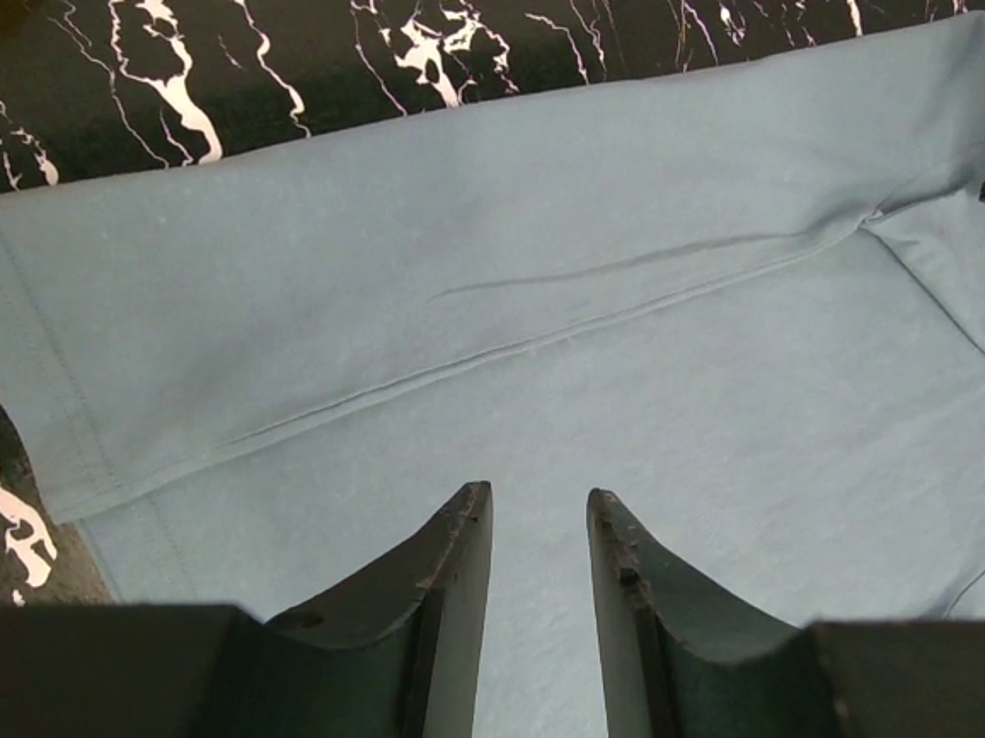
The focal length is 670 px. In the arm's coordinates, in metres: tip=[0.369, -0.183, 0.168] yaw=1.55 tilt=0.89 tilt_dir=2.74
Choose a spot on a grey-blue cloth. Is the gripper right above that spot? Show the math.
Grey-blue cloth: pixel (728, 297)
Where the gripper would land: (393, 439)
Error right in the image ≈ 0.176 m
Error up in the image ≈ 0.072 m
Image right, in the arm's axes = (cos(yaw), sin(yaw)) = (cos(1.55), sin(1.55)) = (0.021, 1.000)
Image up, in the arm's axes = (-sin(yaw), cos(yaw)) = (-1.000, 0.021)
Move = error right * image right + error up * image up = 0.176 * (0.021, 1.000) + 0.072 * (-1.000, 0.021) = (-0.068, 0.178) m
New position = tip + move = (0.369, -0.183) + (-0.068, 0.178) = (0.301, -0.005) m
Length of the move = sqrt((-0.068)^2 + 0.178^2) = 0.191 m
Lined up (within 0.02 m)? 0.191 >= 0.02, so no
